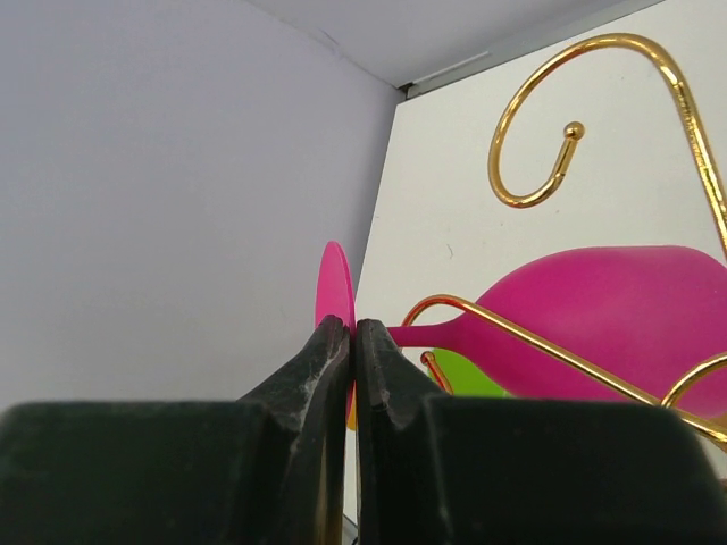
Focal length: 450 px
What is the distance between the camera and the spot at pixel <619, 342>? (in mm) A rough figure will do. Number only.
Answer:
164
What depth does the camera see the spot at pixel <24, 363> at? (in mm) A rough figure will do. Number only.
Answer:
549
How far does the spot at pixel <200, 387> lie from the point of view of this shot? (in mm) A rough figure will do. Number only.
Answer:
680
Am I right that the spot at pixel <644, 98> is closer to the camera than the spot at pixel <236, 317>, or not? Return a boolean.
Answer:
true
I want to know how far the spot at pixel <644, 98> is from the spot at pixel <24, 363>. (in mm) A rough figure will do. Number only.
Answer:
779
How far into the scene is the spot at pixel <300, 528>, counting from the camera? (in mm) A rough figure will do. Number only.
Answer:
56
